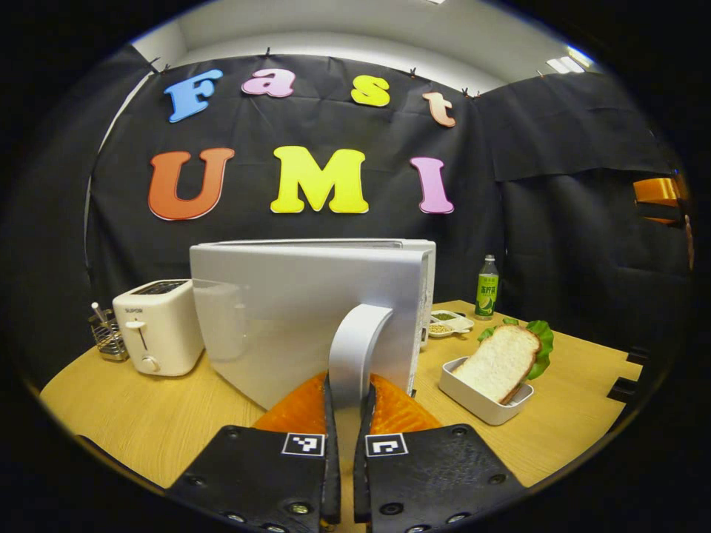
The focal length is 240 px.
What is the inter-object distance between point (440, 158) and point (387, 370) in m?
1.084

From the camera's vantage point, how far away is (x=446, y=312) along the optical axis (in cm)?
68.4

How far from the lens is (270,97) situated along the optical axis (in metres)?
0.696

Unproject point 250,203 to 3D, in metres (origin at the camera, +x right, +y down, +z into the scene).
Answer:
(-0.355, -0.243, 0.725)

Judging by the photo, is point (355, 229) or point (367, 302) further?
point (355, 229)

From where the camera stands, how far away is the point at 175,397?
228mm

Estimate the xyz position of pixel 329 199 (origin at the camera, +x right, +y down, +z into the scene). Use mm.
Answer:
(-94, -273, 815)

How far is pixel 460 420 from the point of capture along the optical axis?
22.8 centimetres

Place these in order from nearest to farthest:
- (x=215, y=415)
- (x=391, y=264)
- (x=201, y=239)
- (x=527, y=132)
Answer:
1. (x=391, y=264)
2. (x=215, y=415)
3. (x=201, y=239)
4. (x=527, y=132)

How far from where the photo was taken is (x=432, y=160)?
91.3cm

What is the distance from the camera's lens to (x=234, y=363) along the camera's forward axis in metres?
0.235

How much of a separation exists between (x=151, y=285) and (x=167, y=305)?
0.142 meters

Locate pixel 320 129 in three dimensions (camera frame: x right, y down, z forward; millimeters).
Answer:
(-137, -613, 785)

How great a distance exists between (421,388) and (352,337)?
0.981 ft

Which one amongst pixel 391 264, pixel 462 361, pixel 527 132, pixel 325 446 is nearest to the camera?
pixel 325 446

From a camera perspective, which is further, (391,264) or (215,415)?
(215,415)

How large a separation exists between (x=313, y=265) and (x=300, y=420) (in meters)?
0.103

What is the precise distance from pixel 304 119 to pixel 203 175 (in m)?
0.460

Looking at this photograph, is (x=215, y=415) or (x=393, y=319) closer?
(x=393, y=319)

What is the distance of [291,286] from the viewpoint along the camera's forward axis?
16.0 cm

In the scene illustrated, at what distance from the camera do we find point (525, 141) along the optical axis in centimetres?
80.0

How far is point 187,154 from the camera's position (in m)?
0.607
